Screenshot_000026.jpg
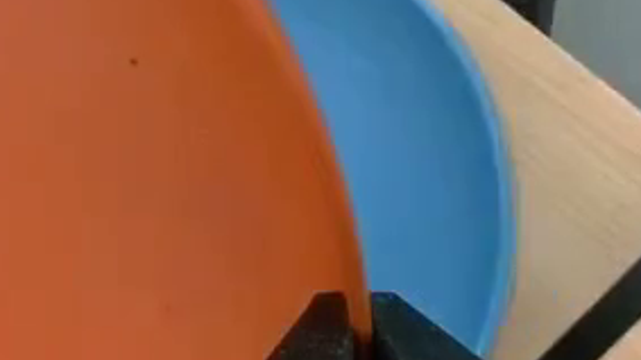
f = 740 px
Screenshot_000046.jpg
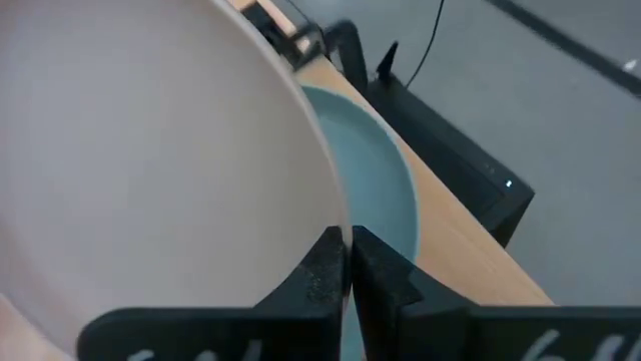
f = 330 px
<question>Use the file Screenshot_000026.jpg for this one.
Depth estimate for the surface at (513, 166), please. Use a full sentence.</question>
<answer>Measured from the camera, the surface at (513, 166) is 0.249 m away.</answer>
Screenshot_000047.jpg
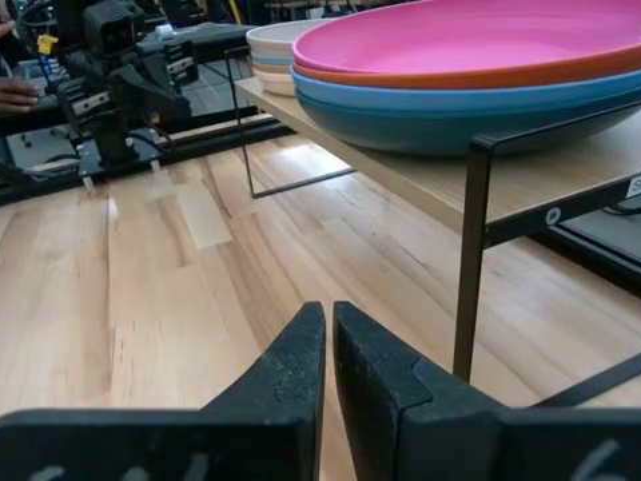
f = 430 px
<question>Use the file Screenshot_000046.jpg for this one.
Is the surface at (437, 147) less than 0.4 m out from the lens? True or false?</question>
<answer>False</answer>
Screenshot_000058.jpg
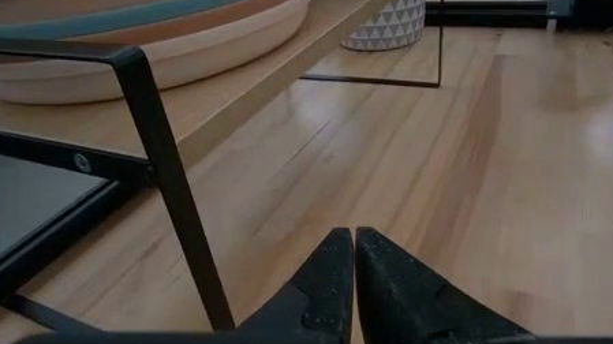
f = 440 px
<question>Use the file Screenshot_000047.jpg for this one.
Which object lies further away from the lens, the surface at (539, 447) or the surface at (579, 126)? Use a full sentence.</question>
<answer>Of the surface at (539, 447) and the surface at (579, 126), the more remote from the camera is the surface at (579, 126).</answer>
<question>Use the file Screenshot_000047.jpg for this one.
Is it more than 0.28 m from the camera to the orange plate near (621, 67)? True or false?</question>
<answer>False</answer>
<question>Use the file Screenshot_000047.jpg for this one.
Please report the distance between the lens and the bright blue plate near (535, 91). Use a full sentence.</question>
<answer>The camera sees the bright blue plate near (535, 91) at a depth of 0.185 m.</answer>
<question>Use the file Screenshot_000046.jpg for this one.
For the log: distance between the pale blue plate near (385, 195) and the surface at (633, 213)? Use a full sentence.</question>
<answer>The distance separating the pale blue plate near (385, 195) and the surface at (633, 213) is roughly 1.337 m.</answer>
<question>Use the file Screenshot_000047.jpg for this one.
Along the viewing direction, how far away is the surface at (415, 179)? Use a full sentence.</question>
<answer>The surface at (415, 179) appears at a camera distance of 0.218 m.</answer>
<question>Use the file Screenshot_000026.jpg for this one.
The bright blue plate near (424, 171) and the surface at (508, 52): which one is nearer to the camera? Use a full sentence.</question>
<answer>Between the bright blue plate near (424, 171) and the surface at (508, 52), the one more in the foreground is the bright blue plate near (424, 171).</answer>
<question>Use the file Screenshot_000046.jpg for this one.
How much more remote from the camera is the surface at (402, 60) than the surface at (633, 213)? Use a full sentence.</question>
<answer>Measured from the camera, the surface at (402, 60) sits behind the surface at (633, 213) by 0.462 m.</answer>
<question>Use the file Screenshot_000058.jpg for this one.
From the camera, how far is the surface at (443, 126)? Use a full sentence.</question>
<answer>The surface at (443, 126) is at a depth of 0.432 m.</answer>
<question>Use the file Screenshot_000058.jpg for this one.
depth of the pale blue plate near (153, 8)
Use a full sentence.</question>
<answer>Seen from the camera, the pale blue plate near (153, 8) lies at a depth of 0.159 m.</answer>
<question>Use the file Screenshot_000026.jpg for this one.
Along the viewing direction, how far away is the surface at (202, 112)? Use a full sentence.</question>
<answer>The estimated depth of the surface at (202, 112) from the camera is 0.114 m.</answer>
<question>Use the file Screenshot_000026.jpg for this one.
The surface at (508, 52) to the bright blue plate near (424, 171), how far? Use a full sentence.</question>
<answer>The surface at (508, 52) and the bright blue plate near (424, 171) sit about 0.068 m from each other.</answer>
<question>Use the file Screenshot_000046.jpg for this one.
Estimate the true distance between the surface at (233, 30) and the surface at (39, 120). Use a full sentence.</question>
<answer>The surface at (233, 30) and the surface at (39, 120) are 0.094 m apart.</answer>
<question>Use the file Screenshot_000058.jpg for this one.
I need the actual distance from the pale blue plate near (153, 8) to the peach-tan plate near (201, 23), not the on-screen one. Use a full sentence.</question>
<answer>The pale blue plate near (153, 8) and the peach-tan plate near (201, 23) sit about 0.018 m from each other.</answer>
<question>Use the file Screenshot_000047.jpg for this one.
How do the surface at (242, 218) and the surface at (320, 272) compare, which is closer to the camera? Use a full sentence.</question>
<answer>In the comparison between the surface at (242, 218) and the surface at (320, 272), the closer to the camera is the surface at (320, 272).</answer>
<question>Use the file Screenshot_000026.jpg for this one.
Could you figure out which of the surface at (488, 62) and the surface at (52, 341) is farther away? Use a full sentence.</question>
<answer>Comparing the surface at (52, 341) and the surface at (488, 62), the more distant object is the surface at (488, 62).</answer>
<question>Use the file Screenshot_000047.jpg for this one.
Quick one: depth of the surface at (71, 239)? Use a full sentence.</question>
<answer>From the lens, the surface at (71, 239) is about 0.516 m away.</answer>
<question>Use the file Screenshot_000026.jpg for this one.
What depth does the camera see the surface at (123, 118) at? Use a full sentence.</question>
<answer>Seen from the camera, the surface at (123, 118) lies at a depth of 0.121 m.</answer>
